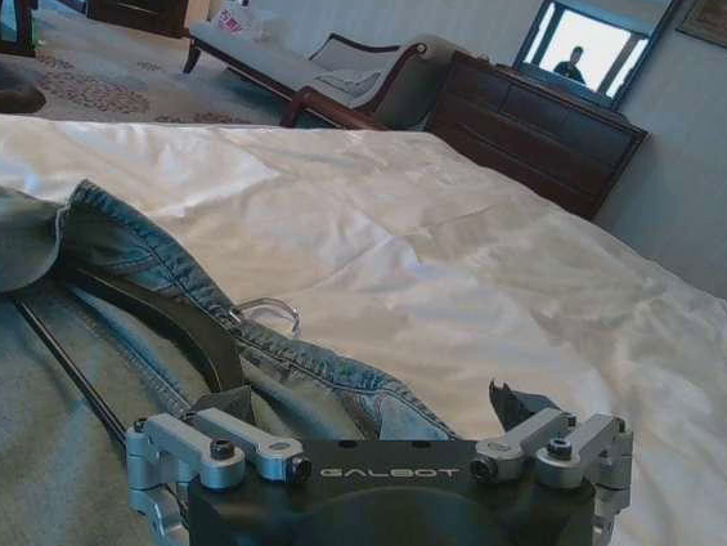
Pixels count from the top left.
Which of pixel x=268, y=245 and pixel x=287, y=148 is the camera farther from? Pixel x=287, y=148, by depth.
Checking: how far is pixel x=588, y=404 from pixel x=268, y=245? Around 438 millimeters.
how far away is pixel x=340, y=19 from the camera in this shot It's 3800 millimeters away.
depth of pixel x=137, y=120 2597 millimeters or so.
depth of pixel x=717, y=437 Depth: 620 millimeters.
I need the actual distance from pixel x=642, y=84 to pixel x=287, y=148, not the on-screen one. About 2739 millimeters apart.
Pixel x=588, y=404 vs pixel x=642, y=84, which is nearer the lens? The nearer one is pixel x=588, y=404.
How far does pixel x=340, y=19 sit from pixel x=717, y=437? roughly 3863 millimeters
